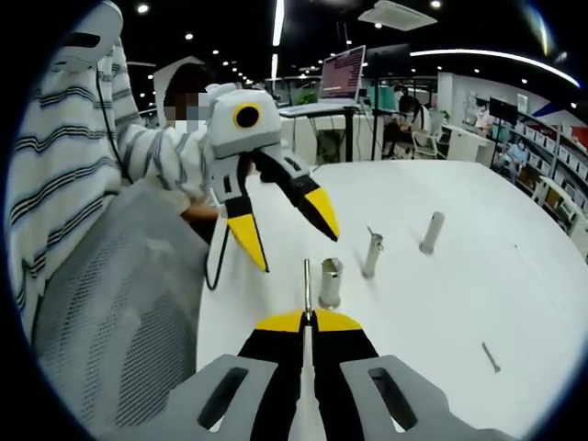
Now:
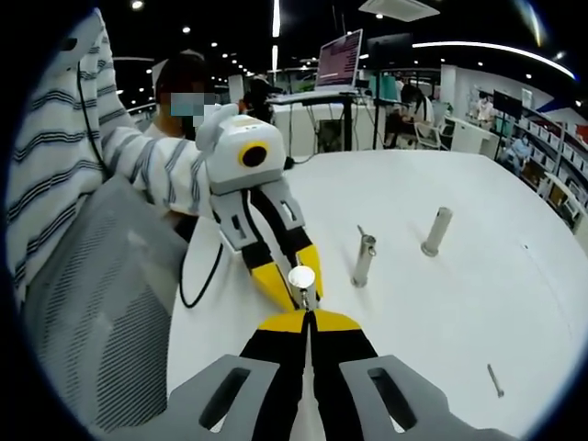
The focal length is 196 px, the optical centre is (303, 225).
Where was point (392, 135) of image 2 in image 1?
[390, 144]
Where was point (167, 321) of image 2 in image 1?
[194, 315]
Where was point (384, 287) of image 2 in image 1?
[388, 279]
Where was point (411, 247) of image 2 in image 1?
[409, 247]
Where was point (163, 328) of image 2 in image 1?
[187, 323]
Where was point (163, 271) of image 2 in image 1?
[187, 271]
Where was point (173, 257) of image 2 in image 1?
[196, 259]
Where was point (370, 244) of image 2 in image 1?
[378, 241]
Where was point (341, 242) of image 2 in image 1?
[350, 242]
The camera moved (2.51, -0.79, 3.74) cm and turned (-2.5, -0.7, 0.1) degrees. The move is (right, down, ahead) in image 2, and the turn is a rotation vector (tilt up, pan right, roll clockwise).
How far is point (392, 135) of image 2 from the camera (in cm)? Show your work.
In image 1: (390, 144)
Lens distortion: too large to triangulate
Estimated depth ≈ 194.9 cm
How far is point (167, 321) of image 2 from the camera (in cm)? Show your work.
In image 1: (194, 315)
Lens distortion: too large to triangulate
Estimated depth ≈ 18.1 cm
